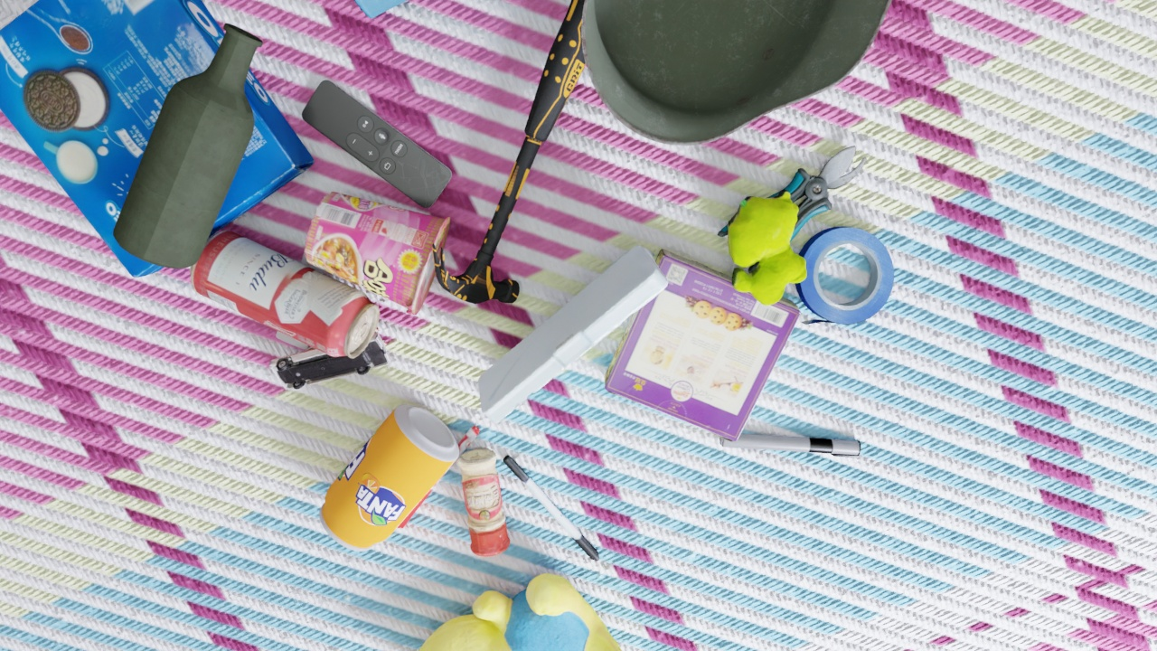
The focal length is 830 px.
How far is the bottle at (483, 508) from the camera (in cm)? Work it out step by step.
Edges: (475, 447), (492, 555)
Real size across the line of sight ≈ 11.4 cm
Size in pixels = √((492 - 475)² + (555 - 447)²) = 109 px
Distance = focal length × real size / size in pixels = 830 × 11.4 / 109 = 86.8 cm
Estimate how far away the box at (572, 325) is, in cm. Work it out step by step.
Edges: (480, 408), (656, 263)
Real size across the line of sight ≈ 20.8 cm
Size in pixels = √((656 - 480)² + (408 - 263)²) = 228 px
Distance = focal length × real size / size in pixels = 830 × 20.8 / 228 = 75.7 cm
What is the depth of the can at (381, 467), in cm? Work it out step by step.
Edges: (438, 417), (337, 539)
Real size across the line of sight ≈ 15.8 cm
Size in pixels = √((438 - 337)² + (539 - 417)²) = 158 px
Distance = focal length × real size / size in pixels = 830 × 15.8 / 158 = 83.0 cm
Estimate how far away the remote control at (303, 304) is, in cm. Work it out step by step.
Edges: (306, 265), (306, 347)
Real size across the line of sight ≈ 8.0 cm
Size in pixels = 347 - 265 = 82 px
Distance = focal length × real size / size in pixels = 830 × 8.0 / 82 = 81.0 cm
